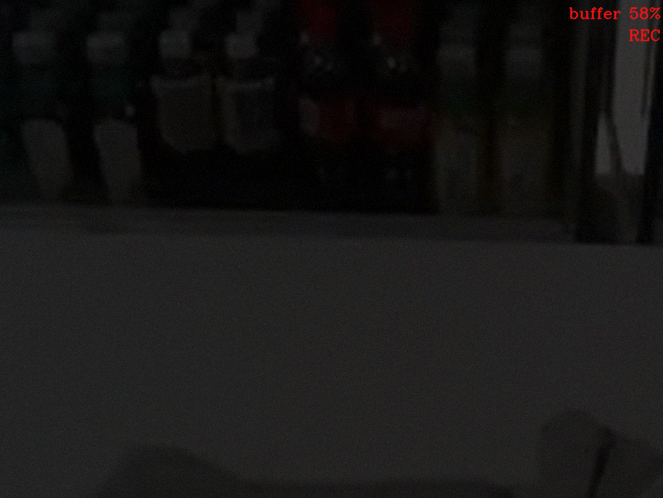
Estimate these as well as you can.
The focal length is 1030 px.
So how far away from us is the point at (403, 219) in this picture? 44 in
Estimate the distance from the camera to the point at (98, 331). 12 in
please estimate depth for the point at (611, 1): 37 in
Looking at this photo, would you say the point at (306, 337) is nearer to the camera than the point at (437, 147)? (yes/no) yes
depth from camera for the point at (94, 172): 48 in
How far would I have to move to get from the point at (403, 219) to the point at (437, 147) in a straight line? 3 in
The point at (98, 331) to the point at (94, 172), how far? 37 in
